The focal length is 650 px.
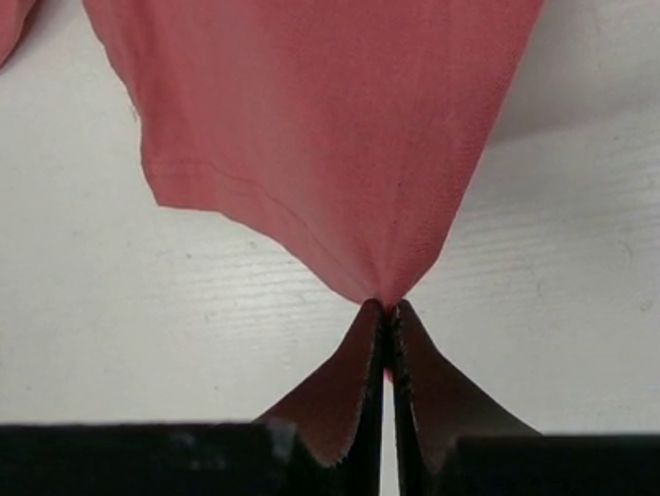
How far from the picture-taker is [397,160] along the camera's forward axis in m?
0.221

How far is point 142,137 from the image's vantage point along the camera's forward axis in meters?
0.273

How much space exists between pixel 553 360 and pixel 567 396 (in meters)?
0.016

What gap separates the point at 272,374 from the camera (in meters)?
0.304

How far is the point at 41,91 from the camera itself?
1.001 ft

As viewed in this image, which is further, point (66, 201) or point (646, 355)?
point (66, 201)

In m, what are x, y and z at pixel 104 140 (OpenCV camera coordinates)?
(-0.101, -0.048, 0.300)

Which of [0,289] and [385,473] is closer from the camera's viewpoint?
[385,473]

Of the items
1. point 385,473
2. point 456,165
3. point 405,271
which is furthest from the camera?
point 456,165

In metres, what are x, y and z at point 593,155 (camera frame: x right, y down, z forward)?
(0.095, -0.033, 0.224)

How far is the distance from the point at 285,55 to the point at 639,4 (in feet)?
0.403

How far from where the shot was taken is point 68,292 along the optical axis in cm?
33.5

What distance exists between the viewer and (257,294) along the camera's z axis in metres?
0.294

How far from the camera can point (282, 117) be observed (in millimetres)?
235

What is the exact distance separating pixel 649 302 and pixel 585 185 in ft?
0.166

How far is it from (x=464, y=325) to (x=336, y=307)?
0.183ft

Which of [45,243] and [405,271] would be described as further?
[45,243]

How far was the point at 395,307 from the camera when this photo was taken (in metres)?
0.141

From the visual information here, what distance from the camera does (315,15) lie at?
0.744 feet

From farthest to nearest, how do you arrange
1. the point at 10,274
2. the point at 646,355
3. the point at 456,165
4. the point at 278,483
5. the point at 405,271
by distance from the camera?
1. the point at 10,274
2. the point at 646,355
3. the point at 456,165
4. the point at 405,271
5. the point at 278,483

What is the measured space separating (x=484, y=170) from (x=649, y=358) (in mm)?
96

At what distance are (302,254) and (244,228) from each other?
0.044 metres

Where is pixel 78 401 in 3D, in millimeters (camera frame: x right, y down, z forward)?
(-131, 80, 355)
